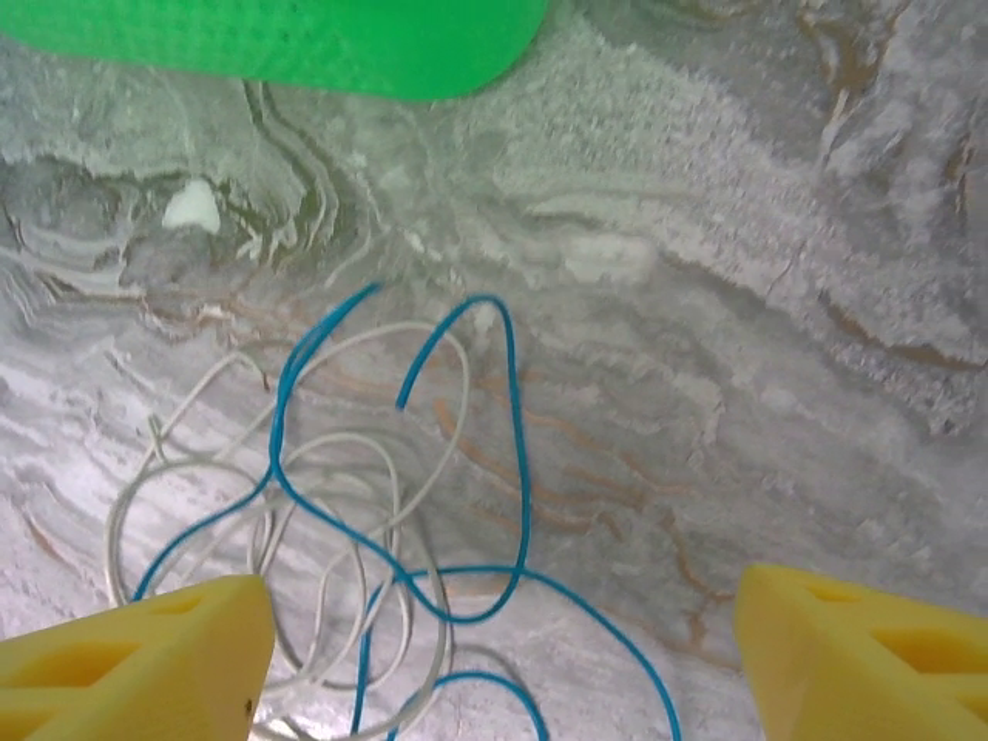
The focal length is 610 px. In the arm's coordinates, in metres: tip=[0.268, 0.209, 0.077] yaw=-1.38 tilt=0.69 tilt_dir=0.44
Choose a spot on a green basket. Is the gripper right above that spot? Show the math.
Green basket: at (412, 50)
Spot straight below the gripper: (551, 563)
Gap right in the picture ≈ -0.024 m
Gap up in the picture ≈ 0.123 m
Picture right, in the arm's axes = (cos(yaw), sin(yaw)) = (cos(-1.38), sin(-1.38)) = (0.190, -0.982)
Picture up, in the arm's axes = (-sin(yaw), cos(yaw)) = (0.982, 0.190)
Move = gap right × picture right + gap up × picture up = -0.024 × (0.190, -0.982) + 0.123 × (0.982, 0.190) = (0.116, 0.047) m
New position = tip + move = (0.268, 0.209) + (0.116, 0.047) = (0.384, 0.256) m
Distance to move = √(0.116² + 0.047²) = 0.125 m
Lined up (within 0.02 m)? 0.125 ≥ 0.02, so no
